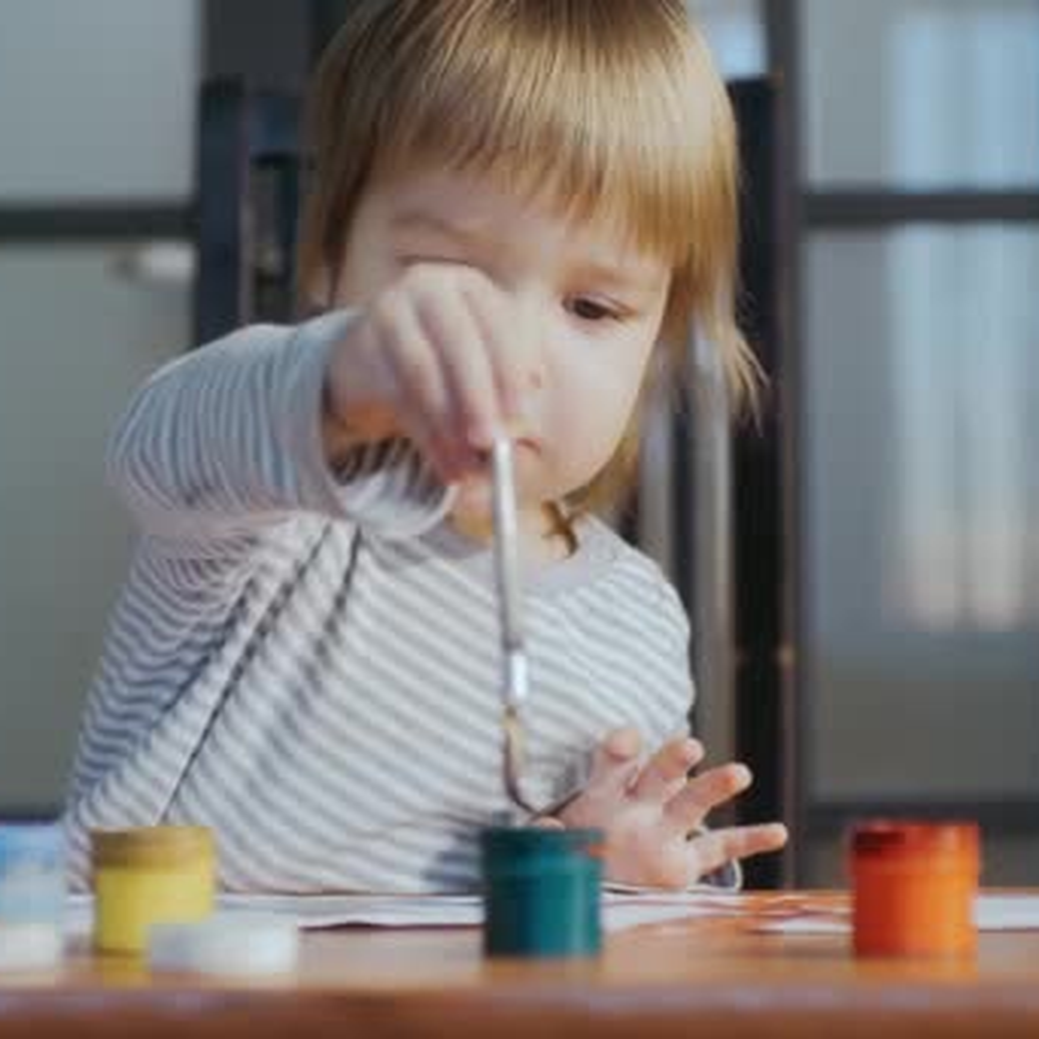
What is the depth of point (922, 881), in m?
1.18
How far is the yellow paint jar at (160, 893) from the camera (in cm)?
119.6
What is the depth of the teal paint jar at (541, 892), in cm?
116.0
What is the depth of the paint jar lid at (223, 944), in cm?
111.1
